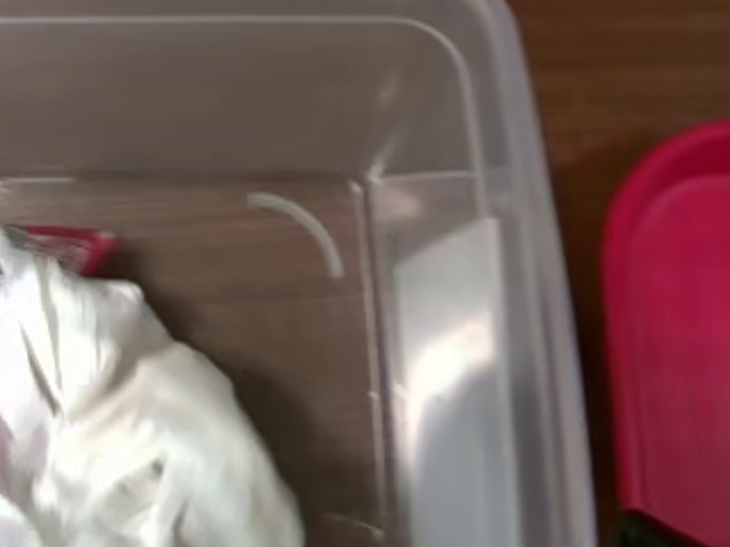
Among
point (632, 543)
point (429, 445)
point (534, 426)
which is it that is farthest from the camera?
point (429, 445)

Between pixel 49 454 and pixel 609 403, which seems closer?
pixel 49 454

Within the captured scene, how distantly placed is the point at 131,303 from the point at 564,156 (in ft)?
0.50

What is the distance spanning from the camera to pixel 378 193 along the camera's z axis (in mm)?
239

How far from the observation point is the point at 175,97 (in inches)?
6.95

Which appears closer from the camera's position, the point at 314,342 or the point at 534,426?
the point at 534,426

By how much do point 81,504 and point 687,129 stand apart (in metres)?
0.22

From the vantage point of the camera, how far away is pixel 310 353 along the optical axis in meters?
0.23

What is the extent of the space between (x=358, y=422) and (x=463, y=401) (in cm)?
6.2

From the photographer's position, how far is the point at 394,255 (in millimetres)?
237

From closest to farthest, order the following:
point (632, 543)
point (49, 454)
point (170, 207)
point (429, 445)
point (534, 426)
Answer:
point (632, 543), point (534, 426), point (49, 454), point (429, 445), point (170, 207)

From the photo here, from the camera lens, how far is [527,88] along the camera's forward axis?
0.486ft

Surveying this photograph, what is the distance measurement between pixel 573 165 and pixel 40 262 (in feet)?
0.56

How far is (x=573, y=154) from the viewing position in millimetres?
256

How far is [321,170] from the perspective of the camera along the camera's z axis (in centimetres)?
23.6

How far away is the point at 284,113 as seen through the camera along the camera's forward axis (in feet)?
0.64

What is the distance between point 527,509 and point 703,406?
0.431ft

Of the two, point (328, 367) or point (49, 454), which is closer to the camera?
point (49, 454)

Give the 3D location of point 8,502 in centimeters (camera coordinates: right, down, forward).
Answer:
(-7.9, 5.1, 15.4)

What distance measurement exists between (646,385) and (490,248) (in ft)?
0.41

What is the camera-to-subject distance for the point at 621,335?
24.3cm

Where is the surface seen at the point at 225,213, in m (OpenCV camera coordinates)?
(-0.044, -0.019, 0.230)

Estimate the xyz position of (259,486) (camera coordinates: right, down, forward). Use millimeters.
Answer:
(-25, 50, 171)
